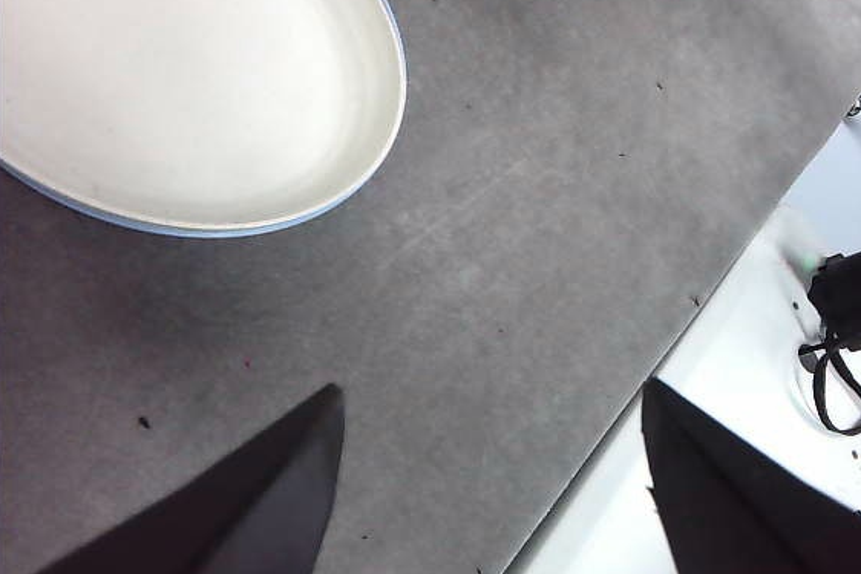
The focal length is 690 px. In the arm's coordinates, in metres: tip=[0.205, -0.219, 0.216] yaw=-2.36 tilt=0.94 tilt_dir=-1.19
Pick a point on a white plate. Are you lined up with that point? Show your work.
White plate: pixel (202, 66)
Going straight down, the gripper lands at: (266, 514)
Error right in the image ≈ -0.060 m
Error up in the image ≈ 0.181 m
Image right, in the arm's axes = (cos(yaw), sin(yaw)) = (cos(-2.36), sin(-2.36)) = (-0.710, -0.704)
Image up, in the arm's axes = (-sin(yaw), cos(yaw)) = (0.704, -0.710)
Move = error right * image right + error up * image up = -0.060 * (-0.710, -0.704) + 0.181 * (0.704, -0.710) = (0.170, -0.086) m
New position = tip + move = (0.205, -0.219) + (0.170, -0.086) = (0.375, -0.305) m
Distance to move = sqrt(0.170^2 + (-0.086)^2) = 0.191 m
Lined up (within 0.02 m)? 0.191 >= 0.02, so no
